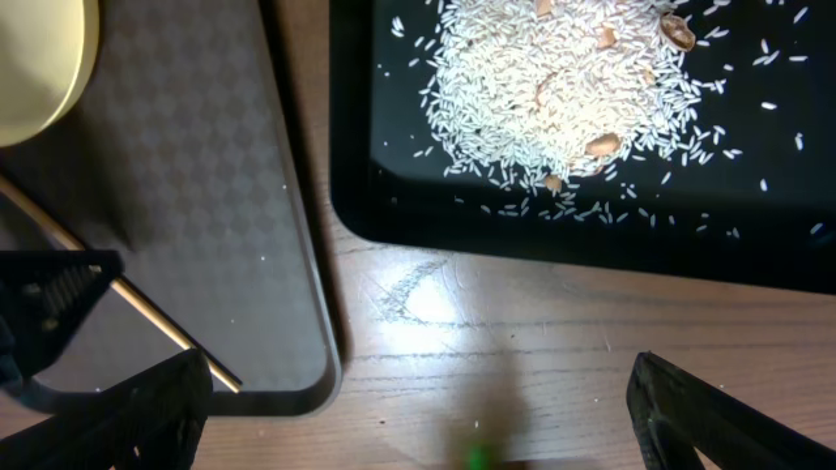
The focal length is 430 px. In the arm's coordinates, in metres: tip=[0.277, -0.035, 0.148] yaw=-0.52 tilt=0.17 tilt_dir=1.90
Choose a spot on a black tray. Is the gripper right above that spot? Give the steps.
Black tray: pixel (393, 193)
Going straight down, the gripper lands at: (451, 208)
Error right in the image ≈ -0.033 m
Error up in the image ≈ 0.008 m
Image right, in the arm's axes = (cos(yaw), sin(yaw)) = (cos(-0.52), sin(-0.52)) = (0.868, -0.497)
Image up, in the arm's axes = (-sin(yaw), cos(yaw)) = (0.497, 0.868)
Move = error right × image right + error up × image up = -0.033 × (0.868, -0.497) + 0.008 × (0.497, 0.868) = (-0.025, 0.023) m
Goal = tip + move = (0.277, -0.035) + (-0.025, 0.023) = (0.252, -0.012) m
Distance to move = √((-0.025)² + 0.023²) = 0.034 m
Lined up (within 0.02 m)? 0.034 ≥ 0.02, so no
